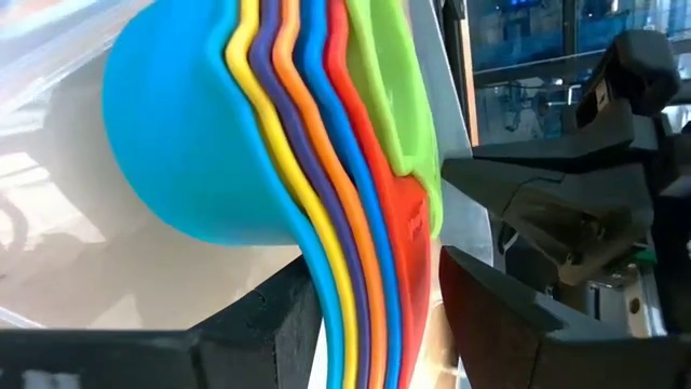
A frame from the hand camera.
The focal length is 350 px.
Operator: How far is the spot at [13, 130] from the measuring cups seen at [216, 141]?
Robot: 6.6 cm
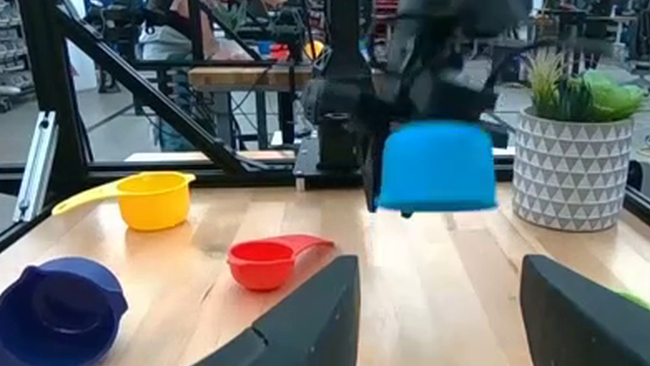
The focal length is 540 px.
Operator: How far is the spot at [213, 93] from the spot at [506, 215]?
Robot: 163.2 cm
